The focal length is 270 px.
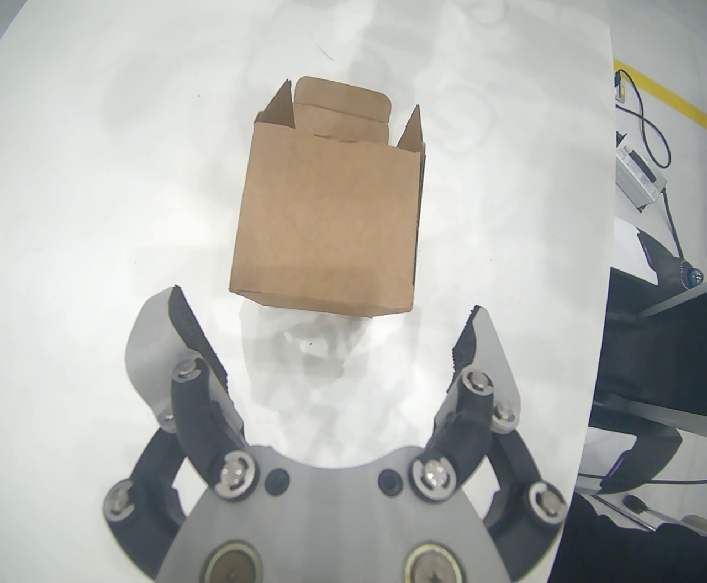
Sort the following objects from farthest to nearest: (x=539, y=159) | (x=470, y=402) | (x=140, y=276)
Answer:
(x=539, y=159), (x=140, y=276), (x=470, y=402)

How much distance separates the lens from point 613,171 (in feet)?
0.800

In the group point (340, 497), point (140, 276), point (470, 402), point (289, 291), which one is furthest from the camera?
point (140, 276)

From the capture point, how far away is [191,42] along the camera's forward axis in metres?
0.203

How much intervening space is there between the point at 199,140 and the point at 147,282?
0.114 meters

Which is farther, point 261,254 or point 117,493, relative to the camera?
point 261,254

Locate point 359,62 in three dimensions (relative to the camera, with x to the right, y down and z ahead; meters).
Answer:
(0.019, -0.203, 0.219)

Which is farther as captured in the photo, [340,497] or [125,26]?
[125,26]

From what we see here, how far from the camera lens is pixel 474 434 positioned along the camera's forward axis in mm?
67

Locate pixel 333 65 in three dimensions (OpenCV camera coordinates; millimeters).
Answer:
(-3, -196, 216)

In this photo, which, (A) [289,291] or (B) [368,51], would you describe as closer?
(A) [289,291]

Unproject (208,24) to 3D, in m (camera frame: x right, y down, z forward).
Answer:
(-0.110, -0.231, 0.206)

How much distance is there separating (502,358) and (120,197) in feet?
0.838

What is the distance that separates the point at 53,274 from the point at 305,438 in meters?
0.213

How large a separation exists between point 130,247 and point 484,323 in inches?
8.92

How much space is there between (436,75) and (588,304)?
24.6 centimetres

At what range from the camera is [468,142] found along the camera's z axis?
225mm

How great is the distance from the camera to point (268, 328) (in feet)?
0.620

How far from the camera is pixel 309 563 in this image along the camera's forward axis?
0.046 meters

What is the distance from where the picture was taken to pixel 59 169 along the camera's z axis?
7.15 inches

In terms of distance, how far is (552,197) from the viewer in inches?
9.07

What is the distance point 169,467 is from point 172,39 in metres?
0.306

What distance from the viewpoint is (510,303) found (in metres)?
0.214
